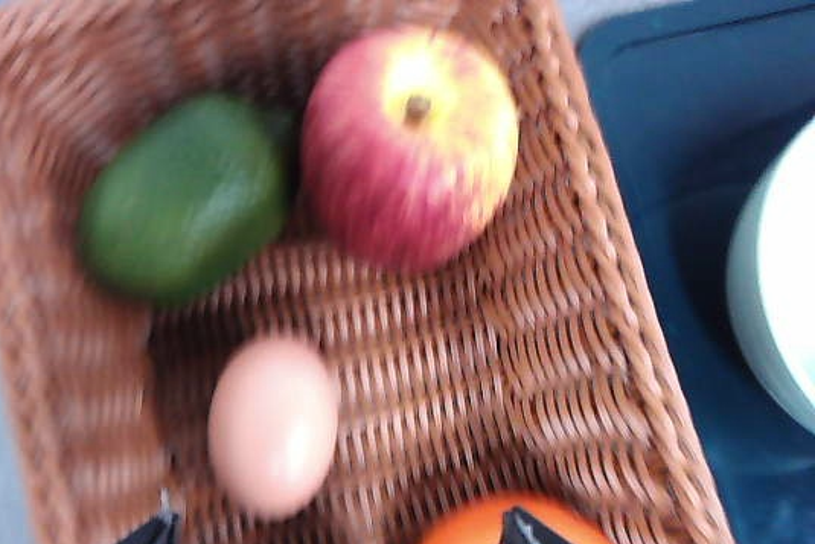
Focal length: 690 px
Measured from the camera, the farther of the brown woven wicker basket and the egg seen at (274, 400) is the brown woven wicker basket.
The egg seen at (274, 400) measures 4.3 cm across.
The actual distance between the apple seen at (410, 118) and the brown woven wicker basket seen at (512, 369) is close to 10.4 cm.
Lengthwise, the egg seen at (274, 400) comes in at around 6.0 cm.
